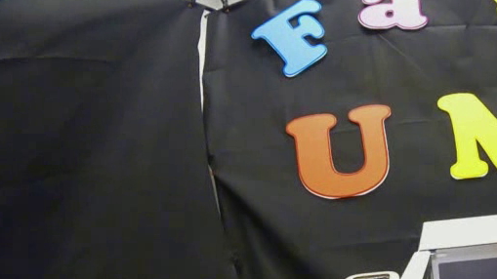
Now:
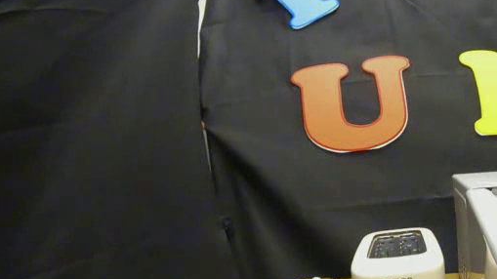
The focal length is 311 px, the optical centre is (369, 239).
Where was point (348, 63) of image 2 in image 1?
[335, 113]
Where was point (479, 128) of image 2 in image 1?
[455, 172]
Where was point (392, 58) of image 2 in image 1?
[375, 107]
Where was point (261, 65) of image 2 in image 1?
[259, 114]
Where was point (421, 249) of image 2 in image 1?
out of view
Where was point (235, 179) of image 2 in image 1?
[241, 220]
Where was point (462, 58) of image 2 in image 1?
[440, 102]
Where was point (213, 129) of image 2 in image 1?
[219, 175]
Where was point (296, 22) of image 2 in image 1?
[288, 70]
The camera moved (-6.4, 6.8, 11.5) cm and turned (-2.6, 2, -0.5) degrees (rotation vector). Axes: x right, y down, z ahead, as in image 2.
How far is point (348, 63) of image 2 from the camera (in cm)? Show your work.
In image 1: (335, 113)
Lens distortion: too large to triangulate
Depth ≈ 68.0 cm
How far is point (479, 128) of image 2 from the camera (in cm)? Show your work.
In image 1: (455, 172)
Lens distortion: too large to triangulate
Depth ≈ 69.9 cm
